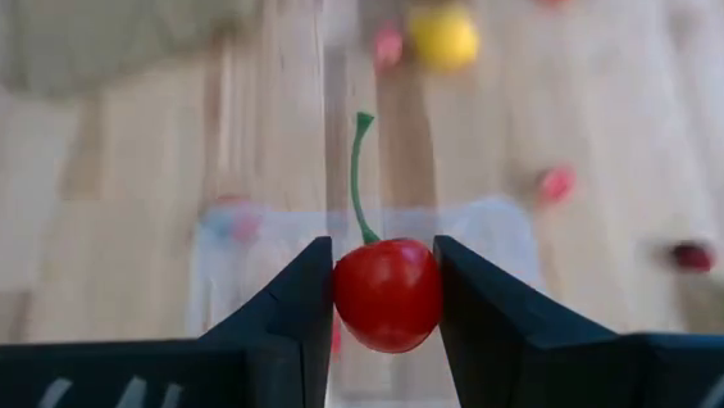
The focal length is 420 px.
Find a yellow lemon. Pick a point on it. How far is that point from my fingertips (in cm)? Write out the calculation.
Where the fingertips would meet: at (390, 255), depth ≈ 10.9 cm
Yellow lemon: at (441, 27), depth ≈ 32.7 cm
Ahead = object depth - fingertip depth = 32.7 - 10.9 = 21.8 cm
Right of the fingertips ≈ 6.2 cm
Down from the fingertips ≈ -14.2 cm
Straight-line distance = √(ahead² + right² + down²) = √(21.8² + 6.2² + (-14.2)²) = 26.7 cm
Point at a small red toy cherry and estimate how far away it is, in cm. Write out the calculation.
Pixel: (692, 254)
Opposite edges: (672, 257), (713, 257)
Apparent size = 713 - 672 = 41 px
True size ≈ 3.1 cm
Distance = focal length · true size / apparent size = 420 · 3.1 / 41 = 31.8 cm
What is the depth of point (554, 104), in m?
0.352
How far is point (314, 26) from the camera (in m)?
0.368
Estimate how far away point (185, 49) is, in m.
0.359
